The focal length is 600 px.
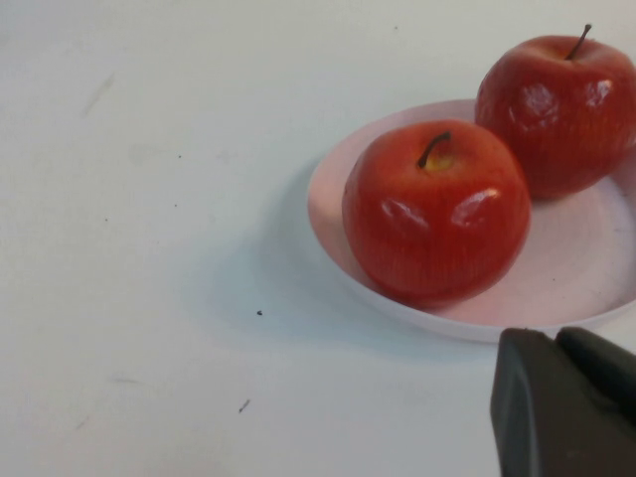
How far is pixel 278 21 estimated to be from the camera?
563 millimetres

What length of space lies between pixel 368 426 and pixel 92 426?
11.8 cm

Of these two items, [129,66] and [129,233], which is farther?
[129,66]

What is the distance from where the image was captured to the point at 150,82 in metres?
0.498

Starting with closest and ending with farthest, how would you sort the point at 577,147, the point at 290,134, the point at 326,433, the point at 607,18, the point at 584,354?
the point at 584,354, the point at 326,433, the point at 577,147, the point at 290,134, the point at 607,18

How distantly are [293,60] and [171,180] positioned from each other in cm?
17.2

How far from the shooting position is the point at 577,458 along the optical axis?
68 millimetres

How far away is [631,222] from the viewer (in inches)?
12.06

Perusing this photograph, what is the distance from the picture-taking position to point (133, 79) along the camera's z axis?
505mm

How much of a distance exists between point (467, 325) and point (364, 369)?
48 millimetres

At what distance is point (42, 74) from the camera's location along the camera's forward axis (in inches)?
21.02

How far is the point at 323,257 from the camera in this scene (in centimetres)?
31.7

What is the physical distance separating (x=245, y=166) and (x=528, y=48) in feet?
0.594

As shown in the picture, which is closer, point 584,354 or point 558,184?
point 584,354

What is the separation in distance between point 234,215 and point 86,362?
117 mm

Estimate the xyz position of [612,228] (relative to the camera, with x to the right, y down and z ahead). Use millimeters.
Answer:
(150, -9, 305)

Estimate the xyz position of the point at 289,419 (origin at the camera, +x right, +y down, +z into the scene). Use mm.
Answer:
(-10, 72, 249)

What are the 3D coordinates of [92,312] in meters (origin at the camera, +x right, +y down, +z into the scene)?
(-0.114, 0.034, 0.310)

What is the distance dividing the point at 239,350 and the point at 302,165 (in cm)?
14.7

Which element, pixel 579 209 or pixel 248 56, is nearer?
pixel 579 209

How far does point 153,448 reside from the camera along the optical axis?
0.812 ft

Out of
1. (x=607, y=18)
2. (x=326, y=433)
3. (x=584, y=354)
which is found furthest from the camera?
(x=607, y=18)

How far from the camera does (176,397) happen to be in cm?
26.4
